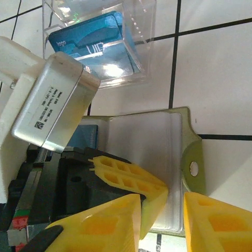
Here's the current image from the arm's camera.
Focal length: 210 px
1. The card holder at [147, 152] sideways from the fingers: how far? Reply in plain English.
Compared with the fingertips, the card holder at [147, 152] sits off to the side by 11 mm left.
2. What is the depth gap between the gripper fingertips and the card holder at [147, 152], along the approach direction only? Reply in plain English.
The gripper's remaining advance to be level with the card holder at [147, 152] is 84 mm.
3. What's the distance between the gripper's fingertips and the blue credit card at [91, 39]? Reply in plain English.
The gap between the jaw tips and the blue credit card at [91, 39] is about 169 mm.
